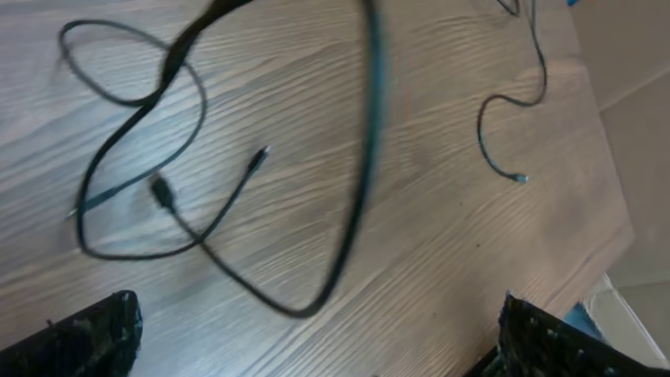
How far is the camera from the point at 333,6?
47.0cm

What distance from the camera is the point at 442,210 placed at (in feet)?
1.770

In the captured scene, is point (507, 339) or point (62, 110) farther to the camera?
point (62, 110)

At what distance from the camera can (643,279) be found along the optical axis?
0.842 m

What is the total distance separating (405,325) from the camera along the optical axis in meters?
0.490

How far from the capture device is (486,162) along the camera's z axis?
23.54 inches

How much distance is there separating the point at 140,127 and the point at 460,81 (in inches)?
18.13

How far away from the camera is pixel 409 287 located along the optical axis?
1.634ft

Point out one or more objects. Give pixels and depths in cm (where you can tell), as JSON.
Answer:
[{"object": "table", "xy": [438, 227], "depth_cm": 53.3}, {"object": "cables", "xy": [163, 190]}]

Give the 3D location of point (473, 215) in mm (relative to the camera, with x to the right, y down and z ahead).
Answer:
(211, 41, 571)

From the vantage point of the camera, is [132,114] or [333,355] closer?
[132,114]

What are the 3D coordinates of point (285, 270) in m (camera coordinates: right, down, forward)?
(-0.054, 0.090, 0.410)

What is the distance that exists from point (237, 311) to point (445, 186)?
1.100 ft

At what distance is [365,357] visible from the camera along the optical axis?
45.5cm

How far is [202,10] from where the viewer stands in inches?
15.11

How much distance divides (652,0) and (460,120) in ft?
1.489

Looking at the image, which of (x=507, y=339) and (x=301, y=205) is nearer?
(x=507, y=339)

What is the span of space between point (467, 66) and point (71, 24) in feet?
1.722
